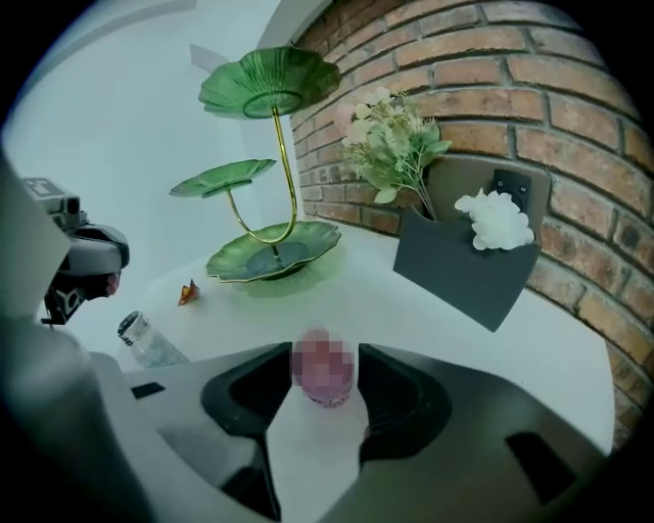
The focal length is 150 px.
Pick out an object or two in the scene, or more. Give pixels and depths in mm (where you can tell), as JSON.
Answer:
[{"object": "pale bouquet", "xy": [393, 143], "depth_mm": 146}, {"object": "white table", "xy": [409, 312], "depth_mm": 159}, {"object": "white flower", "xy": [496, 221]}]

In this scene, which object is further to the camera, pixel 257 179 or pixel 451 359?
pixel 257 179

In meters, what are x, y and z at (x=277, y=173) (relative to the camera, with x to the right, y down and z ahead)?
(-0.200, -0.385, 0.550)

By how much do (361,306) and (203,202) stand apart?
0.699m

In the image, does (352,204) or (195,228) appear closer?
(352,204)

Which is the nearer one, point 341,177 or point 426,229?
point 426,229

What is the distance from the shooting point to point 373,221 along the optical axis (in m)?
0.374

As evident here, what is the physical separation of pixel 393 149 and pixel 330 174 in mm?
322

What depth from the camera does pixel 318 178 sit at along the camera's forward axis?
0.485 metres

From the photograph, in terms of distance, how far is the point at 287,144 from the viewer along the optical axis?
51.2 centimetres

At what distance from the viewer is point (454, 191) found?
14.6 centimetres

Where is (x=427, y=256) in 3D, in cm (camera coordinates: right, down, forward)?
(12.4, -1.4, 17.1)

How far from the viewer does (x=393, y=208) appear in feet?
1.020

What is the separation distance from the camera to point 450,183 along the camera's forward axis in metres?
0.150

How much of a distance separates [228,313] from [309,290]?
11.9 centimetres

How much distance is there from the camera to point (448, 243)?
144 millimetres

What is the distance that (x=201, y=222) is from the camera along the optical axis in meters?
0.526

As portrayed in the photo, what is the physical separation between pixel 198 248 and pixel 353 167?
26.77 inches
